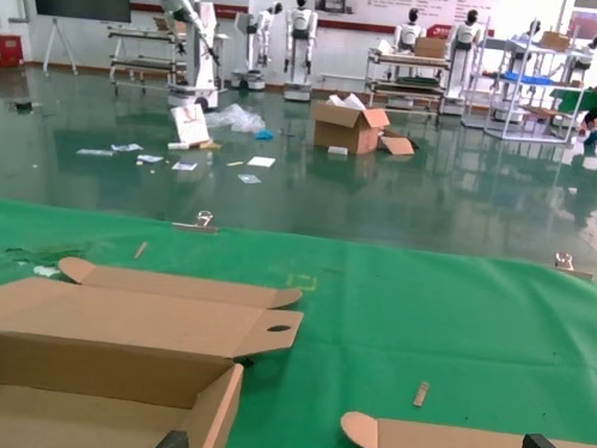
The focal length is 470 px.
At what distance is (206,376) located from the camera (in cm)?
39.3

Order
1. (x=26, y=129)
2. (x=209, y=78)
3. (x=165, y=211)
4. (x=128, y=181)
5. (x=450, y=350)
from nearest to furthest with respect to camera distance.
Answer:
(x=450, y=350)
(x=165, y=211)
(x=128, y=181)
(x=26, y=129)
(x=209, y=78)

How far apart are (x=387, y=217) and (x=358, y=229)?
313mm

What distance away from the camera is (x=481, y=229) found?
3.09 m

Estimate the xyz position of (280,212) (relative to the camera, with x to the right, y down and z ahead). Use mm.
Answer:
(-109, -70, 3005)

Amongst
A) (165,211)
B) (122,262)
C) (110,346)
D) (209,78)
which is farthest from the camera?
(209,78)

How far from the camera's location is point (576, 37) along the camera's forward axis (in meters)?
5.59

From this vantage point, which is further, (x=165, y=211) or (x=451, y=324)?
(x=165, y=211)

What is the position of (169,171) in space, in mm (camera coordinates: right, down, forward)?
(-948, -382, 3547)

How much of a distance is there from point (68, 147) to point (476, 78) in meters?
4.67

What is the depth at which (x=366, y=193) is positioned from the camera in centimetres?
349.0

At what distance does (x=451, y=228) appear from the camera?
306.5cm

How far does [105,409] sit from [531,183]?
433.2cm

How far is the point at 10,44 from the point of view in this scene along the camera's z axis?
21.738 ft

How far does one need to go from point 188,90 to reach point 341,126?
7.124ft

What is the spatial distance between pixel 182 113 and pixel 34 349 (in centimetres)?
373.4

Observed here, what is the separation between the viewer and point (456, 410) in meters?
0.41

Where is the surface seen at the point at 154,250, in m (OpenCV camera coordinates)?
(-0.202, 0.039, 0.678)

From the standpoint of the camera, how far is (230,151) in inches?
162.08

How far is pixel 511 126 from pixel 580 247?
9.834ft

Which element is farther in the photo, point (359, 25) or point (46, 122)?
point (359, 25)

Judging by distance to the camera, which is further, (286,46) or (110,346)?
(286,46)

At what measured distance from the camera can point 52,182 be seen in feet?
10.54
